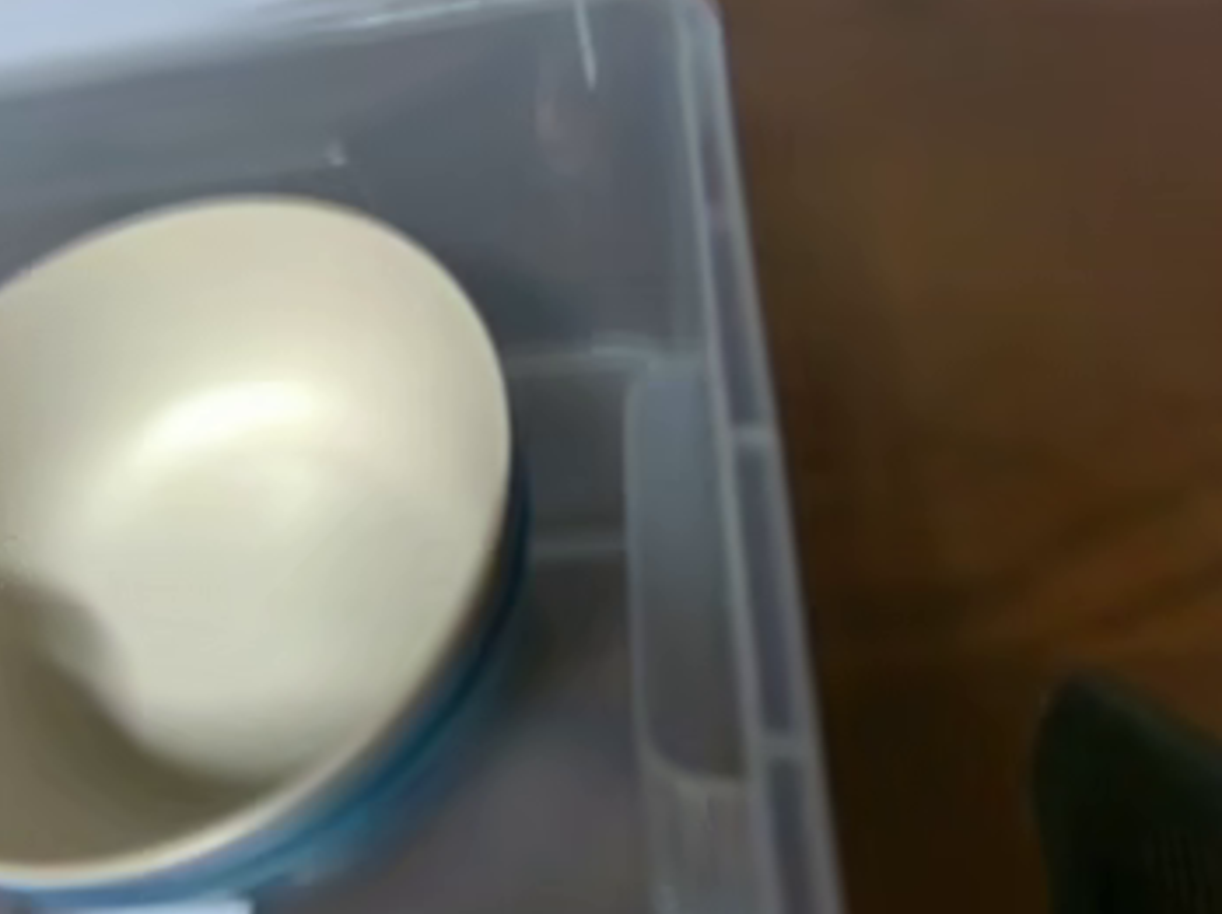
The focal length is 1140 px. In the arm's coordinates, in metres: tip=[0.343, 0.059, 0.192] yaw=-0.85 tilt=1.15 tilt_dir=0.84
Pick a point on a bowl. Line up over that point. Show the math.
Bowl: pixel (173, 513)
Where the gripper would land: below the image
Gap right in the image ≈ -0.127 m
Gap up in the image ≈ 0.131 m
Image right, in the arm's axes = (cos(yaw), sin(yaw)) = (cos(-0.85), sin(-0.85)) = (0.660, -0.751)
Image up, in the arm's axes = (-sin(yaw), cos(yaw)) = (0.751, 0.660)
Move = gap right × image right + gap up × image up = -0.127 × (0.660, -0.751) + 0.131 × (0.751, 0.660) = (0.015, 0.182) m
Target = tip + move = (0.343, 0.059) + (0.015, 0.182) = (0.358, 0.241) m
Length of the move = √(0.015² + 0.182²) = 0.183 m
Lined up before moving (within 0.02 m)? 0.183 ≥ 0.02, so no
